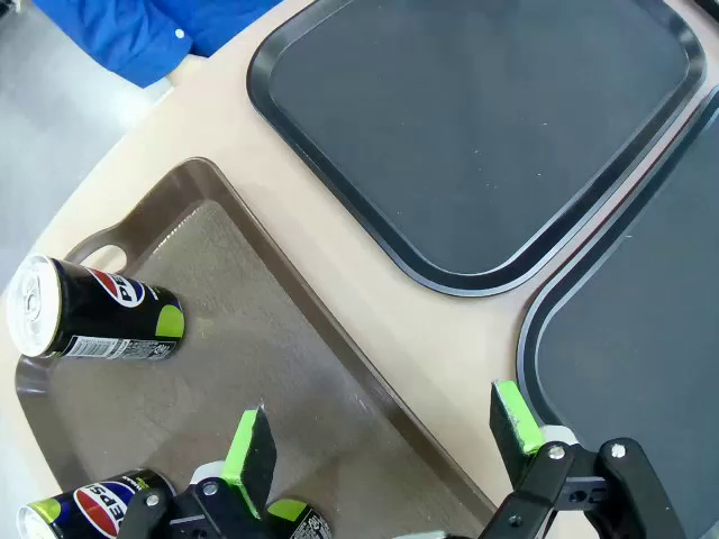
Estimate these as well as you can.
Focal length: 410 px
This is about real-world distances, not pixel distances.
Measured point to point, the spot at pixel [166, 334] and the spot at pixel [417, 436] are seventeen centimetres apart.
The actual distance between the spot at pixel [448, 93] and the spot at pixel [591, 483] is close to twenty-five centimetres.
The z-distance from the camera to the spot at pixel [525, 174] is twenty-four centimetres.
